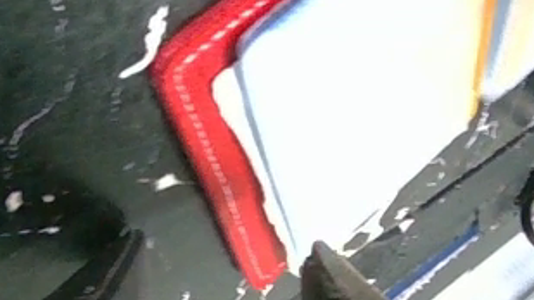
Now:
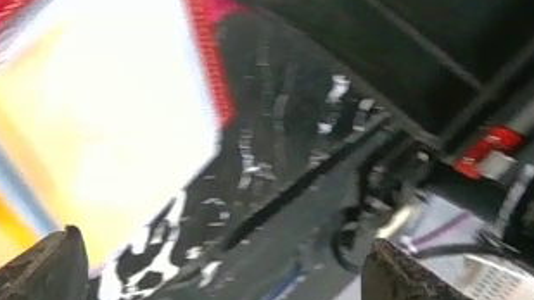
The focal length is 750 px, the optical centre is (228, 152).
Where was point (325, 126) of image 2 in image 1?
out of view
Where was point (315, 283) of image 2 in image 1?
[483, 243]
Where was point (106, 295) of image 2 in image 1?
hidden
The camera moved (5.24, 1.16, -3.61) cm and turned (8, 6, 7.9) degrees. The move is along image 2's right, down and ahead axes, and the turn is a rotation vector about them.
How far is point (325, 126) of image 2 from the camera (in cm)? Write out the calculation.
Same point in image 1: out of view, so can't triangulate
Depth ≈ 34.5 cm
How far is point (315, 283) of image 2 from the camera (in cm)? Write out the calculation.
Same point in image 1: (483, 243)
Lens distortion: small
With the camera's turn undone = (483, 243) rotated by (-8, -6, -7.9) degrees = (420, 316)
Parallax in x = 420 - 315 = 105 px
Pixels from centre = 420 - 228 = 192 px
Depth = (focal length · move right - pixels from centre · move ahead) / parallax = (750 · 5.24 - 192 · (-3.61)) / 105 = (3930 - (-693.12)) / 105 = 4623.12 / 105 = 44.0 cm
